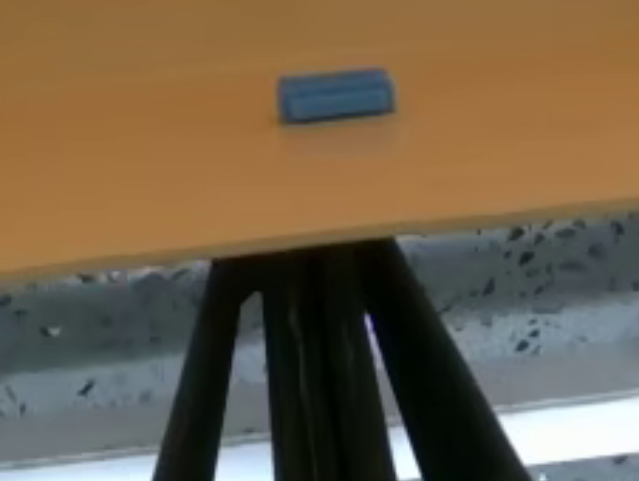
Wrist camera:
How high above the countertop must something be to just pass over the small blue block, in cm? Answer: It reaches 3.7 centimetres.
